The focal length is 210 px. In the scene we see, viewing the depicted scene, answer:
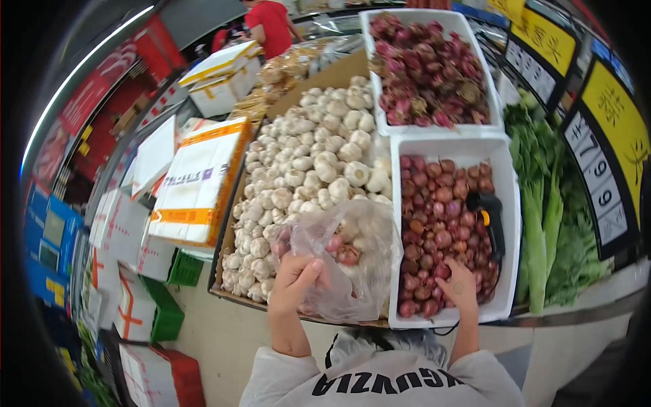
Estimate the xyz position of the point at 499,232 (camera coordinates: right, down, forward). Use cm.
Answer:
(36.6, 5.9, 37.3)

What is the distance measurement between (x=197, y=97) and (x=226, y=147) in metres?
0.946

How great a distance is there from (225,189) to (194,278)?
54.99 inches

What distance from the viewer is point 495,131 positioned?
0.346 meters

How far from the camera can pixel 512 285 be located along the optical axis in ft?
1.011

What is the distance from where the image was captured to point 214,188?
638mm

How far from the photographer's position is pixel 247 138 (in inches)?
30.52

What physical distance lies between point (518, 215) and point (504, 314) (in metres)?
0.218

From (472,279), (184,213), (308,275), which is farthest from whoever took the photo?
(184,213)

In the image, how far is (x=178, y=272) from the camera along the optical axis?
1.290m

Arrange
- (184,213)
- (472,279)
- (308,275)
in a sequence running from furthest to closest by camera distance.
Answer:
(184,213) > (472,279) > (308,275)

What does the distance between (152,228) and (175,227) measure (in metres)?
0.194

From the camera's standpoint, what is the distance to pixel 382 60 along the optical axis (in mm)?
344

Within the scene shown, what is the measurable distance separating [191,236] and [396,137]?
688 mm

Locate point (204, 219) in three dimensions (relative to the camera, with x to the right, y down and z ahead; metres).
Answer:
(-0.444, 0.043, 0.586)

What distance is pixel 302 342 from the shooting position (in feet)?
1.060

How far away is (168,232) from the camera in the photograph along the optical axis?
0.596 meters

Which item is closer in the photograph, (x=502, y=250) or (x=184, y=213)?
(x=502, y=250)

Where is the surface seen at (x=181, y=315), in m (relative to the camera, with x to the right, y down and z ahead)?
(-1.443, 0.994, 1.302)

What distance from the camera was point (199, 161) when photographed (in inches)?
28.02

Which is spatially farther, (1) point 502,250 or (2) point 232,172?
(2) point 232,172

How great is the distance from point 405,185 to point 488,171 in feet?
0.764

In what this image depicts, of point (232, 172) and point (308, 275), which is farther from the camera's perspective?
point (232, 172)
